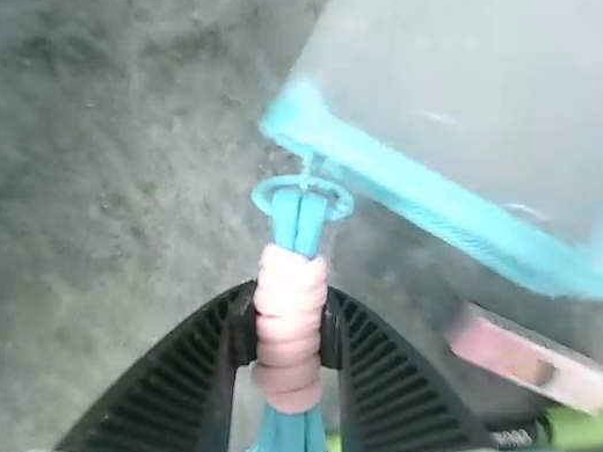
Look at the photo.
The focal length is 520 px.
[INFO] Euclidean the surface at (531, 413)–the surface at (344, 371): 5.1 inches
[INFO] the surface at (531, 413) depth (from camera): 7.7 inches
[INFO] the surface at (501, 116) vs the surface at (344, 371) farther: the surface at (501, 116)
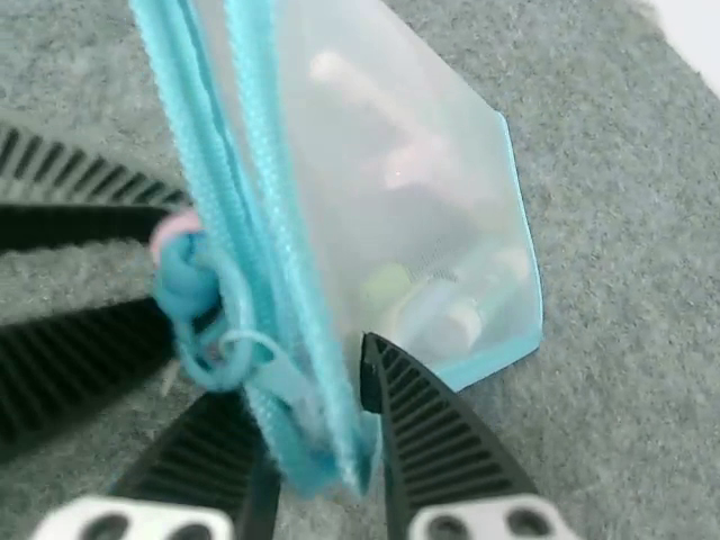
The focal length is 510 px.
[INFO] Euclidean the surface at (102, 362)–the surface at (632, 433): 9.6 inches
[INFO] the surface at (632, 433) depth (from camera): 10.0 inches
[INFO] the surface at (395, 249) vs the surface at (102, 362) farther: the surface at (395, 249)
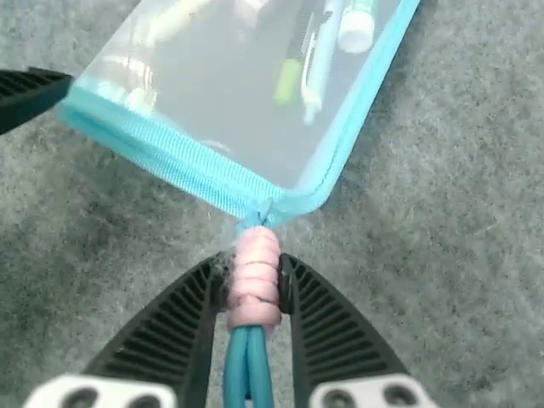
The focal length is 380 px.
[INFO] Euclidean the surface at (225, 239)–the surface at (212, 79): 3.9 inches
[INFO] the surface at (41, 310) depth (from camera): 8.6 inches
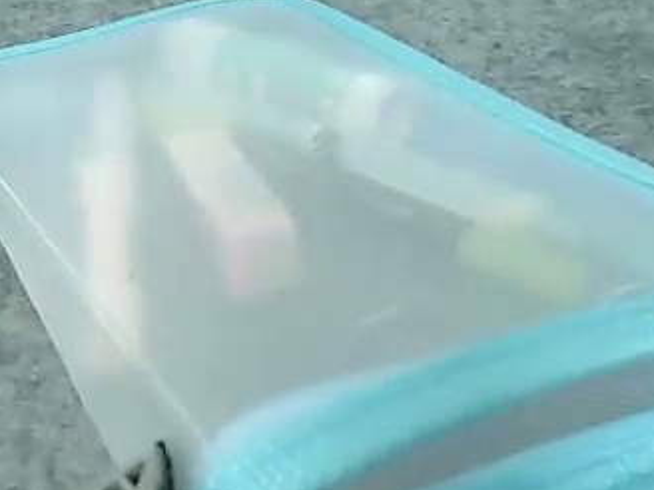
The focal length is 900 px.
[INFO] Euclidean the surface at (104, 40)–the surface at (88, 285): 3.7 inches
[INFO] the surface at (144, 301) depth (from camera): 7.7 inches
